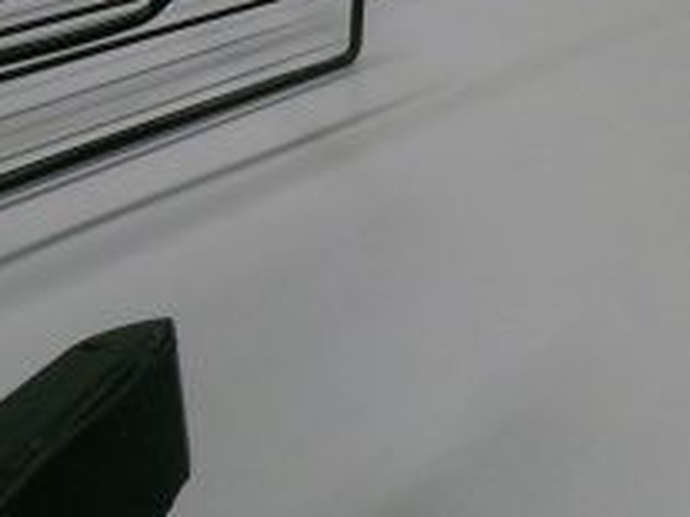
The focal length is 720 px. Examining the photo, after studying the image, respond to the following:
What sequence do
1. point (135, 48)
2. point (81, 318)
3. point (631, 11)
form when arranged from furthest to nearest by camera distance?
point (631, 11)
point (135, 48)
point (81, 318)

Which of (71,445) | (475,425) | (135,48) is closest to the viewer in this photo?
(71,445)

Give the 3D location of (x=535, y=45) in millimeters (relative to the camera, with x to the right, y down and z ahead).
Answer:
(71, -79, 266)

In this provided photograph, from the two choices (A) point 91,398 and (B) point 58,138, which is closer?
(A) point 91,398

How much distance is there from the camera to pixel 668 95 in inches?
9.70

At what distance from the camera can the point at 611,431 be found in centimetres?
15.7

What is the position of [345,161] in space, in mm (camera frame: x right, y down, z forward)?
(1, -29, 220)

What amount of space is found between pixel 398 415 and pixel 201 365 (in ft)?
0.155

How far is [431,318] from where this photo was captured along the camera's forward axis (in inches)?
7.07

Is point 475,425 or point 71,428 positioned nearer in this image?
point 71,428

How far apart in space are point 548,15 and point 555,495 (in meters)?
0.201

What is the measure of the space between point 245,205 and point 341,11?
0.108 m

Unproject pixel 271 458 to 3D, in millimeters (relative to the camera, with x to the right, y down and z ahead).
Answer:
(-15, 43, 154)

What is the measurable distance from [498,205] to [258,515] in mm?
111

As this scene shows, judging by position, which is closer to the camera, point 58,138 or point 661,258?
point 661,258

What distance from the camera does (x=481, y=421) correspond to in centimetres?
16.0

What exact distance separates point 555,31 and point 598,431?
0.172 m

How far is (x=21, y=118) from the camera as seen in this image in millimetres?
232

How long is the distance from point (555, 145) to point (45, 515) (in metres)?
0.194

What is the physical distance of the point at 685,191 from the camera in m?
0.212

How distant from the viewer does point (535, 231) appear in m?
0.200

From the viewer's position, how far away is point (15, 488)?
0.065 m

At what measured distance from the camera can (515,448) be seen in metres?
0.155
